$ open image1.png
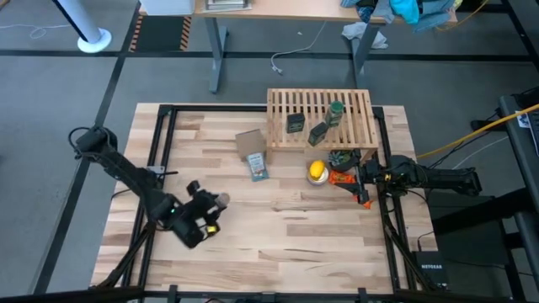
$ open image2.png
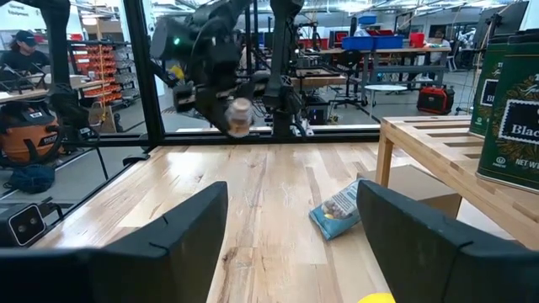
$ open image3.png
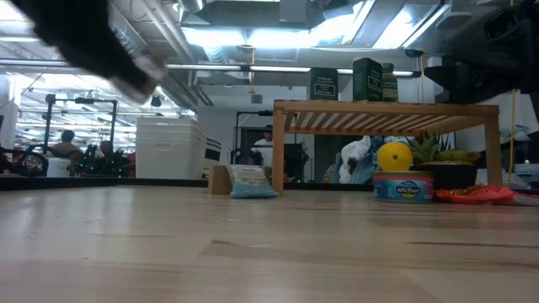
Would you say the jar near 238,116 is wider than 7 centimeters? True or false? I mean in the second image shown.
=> False.
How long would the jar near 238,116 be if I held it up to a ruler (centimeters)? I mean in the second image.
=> Approximately 7.0 centimeters.
